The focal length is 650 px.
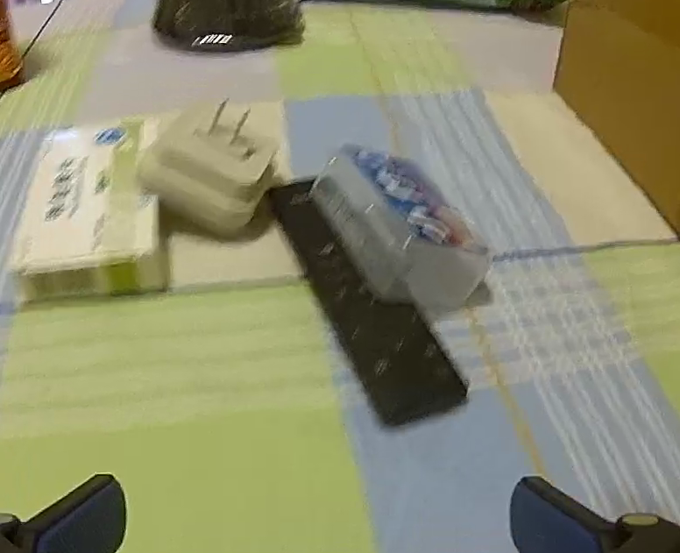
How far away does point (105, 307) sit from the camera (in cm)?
29.1

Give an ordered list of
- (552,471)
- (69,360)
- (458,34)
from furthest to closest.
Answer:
1. (458,34)
2. (69,360)
3. (552,471)

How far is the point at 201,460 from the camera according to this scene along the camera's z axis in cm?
23.5

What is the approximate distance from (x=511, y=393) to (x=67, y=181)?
0.244 metres

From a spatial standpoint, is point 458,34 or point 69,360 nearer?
point 69,360

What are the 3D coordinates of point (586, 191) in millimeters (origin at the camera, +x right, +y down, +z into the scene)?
(149, -53, 376)

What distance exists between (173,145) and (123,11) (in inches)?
13.32

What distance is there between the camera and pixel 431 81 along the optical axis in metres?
0.466

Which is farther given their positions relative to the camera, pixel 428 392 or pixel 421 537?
pixel 428 392

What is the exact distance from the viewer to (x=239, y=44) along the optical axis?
0.486m

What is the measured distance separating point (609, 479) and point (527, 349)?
2.82 inches

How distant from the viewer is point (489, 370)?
10.76 inches

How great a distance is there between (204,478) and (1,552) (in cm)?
15.6

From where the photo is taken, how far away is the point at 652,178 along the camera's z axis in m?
0.368

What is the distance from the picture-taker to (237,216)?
0.314m

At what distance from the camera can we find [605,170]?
0.395 meters

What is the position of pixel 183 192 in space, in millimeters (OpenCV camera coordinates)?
(-75, -41, 309)

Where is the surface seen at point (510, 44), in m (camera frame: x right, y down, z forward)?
(0.148, -0.204, 0.533)

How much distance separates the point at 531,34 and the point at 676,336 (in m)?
0.362

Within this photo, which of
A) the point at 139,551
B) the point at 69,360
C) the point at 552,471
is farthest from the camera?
the point at 69,360

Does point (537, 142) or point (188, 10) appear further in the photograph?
point (188, 10)

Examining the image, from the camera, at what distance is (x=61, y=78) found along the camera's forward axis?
0.460 m

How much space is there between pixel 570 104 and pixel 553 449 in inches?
11.75
